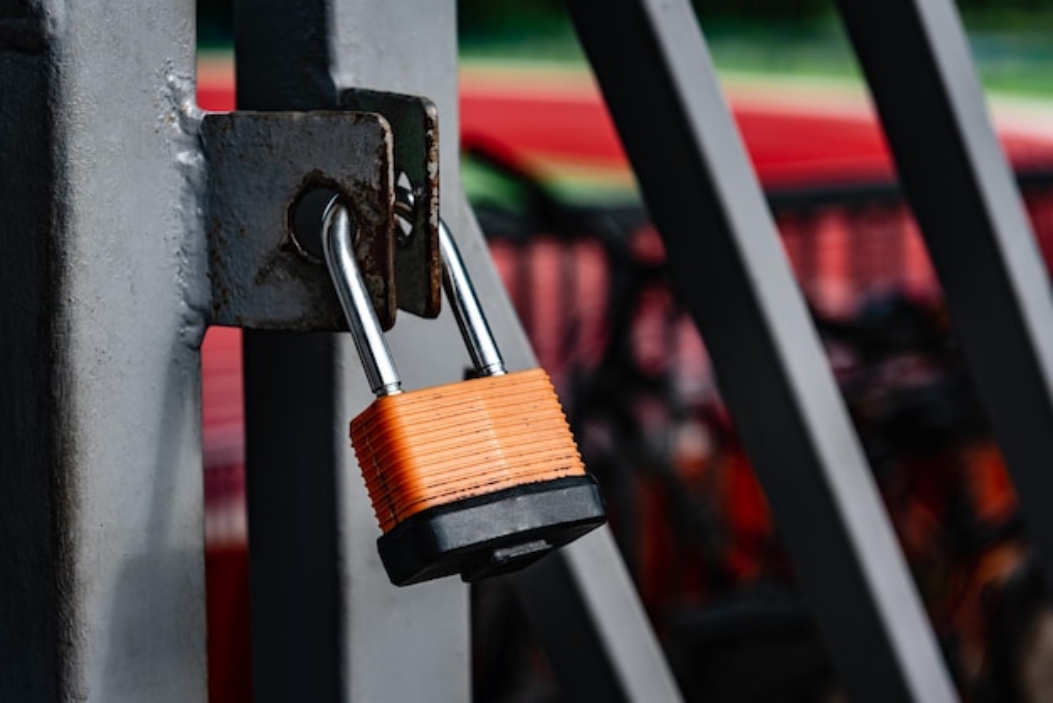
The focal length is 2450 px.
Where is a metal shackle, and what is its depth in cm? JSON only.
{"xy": [369, 317], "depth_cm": 45.8}
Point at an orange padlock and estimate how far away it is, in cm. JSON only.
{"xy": [461, 444], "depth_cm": 45.3}
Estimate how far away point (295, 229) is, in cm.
46.6
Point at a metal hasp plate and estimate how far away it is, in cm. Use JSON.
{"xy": [423, 187], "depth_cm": 46.4}
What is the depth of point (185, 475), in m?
0.473
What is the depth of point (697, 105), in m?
0.595
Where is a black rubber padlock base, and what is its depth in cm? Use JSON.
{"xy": [492, 530], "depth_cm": 44.6}
